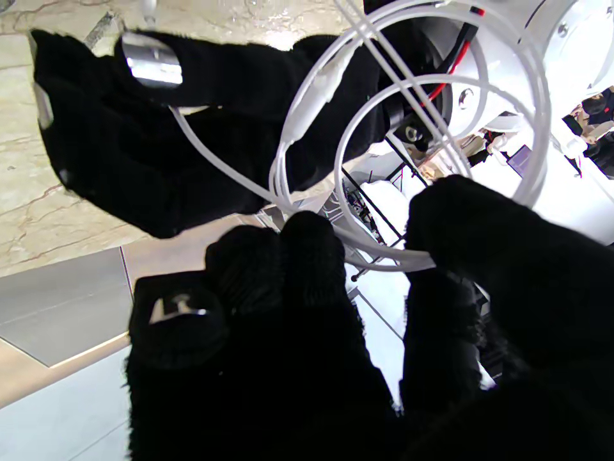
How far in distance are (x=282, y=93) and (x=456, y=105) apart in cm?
11.0

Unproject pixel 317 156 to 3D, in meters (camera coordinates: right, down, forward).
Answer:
(0.006, -0.034, 0.164)

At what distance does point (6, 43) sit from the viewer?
237mm

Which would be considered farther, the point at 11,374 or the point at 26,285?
the point at 26,285

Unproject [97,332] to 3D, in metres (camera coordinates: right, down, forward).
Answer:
(-0.282, 0.139, 0.505)

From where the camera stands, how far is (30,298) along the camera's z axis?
0.475 metres

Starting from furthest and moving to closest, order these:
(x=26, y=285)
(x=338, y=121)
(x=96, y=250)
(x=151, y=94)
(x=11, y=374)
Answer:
(x=96, y=250)
(x=26, y=285)
(x=11, y=374)
(x=338, y=121)
(x=151, y=94)

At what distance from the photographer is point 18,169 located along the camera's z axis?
1.067 ft

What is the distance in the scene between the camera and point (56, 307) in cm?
49.2

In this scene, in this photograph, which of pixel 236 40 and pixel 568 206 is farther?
pixel 568 206

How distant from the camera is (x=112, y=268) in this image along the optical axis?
567 mm

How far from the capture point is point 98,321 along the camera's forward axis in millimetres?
515

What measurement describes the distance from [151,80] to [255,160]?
5.1cm

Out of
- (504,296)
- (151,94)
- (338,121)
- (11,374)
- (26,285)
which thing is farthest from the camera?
(26,285)

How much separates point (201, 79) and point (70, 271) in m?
0.496

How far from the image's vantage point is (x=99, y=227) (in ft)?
1.546

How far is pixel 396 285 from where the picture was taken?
4.124ft

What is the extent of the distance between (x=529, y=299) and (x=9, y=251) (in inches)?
19.64

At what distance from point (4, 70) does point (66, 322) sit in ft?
1.139

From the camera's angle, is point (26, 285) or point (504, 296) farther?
point (26, 285)

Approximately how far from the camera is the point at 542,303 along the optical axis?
0.187 ft

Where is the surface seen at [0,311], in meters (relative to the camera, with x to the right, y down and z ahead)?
(-0.360, 0.096, 0.449)

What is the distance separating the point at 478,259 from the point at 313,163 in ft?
0.343
